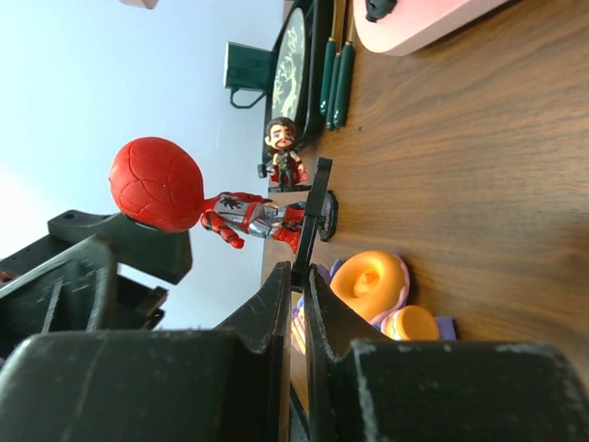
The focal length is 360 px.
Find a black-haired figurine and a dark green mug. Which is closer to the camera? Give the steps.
Black-haired figurine: at (287, 170), depth ≈ 46.5 cm
Dark green mug: at (248, 64), depth ≈ 66.7 cm
Comparison: 46.5 < 66.7
Closer: black-haired figurine
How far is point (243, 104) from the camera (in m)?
0.815
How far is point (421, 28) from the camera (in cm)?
20.2
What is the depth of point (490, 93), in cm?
18.7
